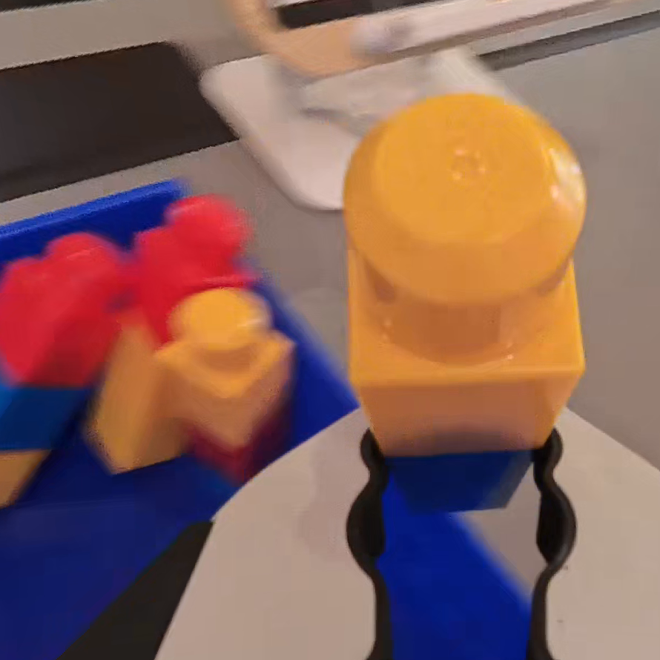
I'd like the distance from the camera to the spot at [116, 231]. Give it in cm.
30.6 centimetres
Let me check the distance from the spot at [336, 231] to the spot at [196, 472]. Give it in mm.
198 millimetres
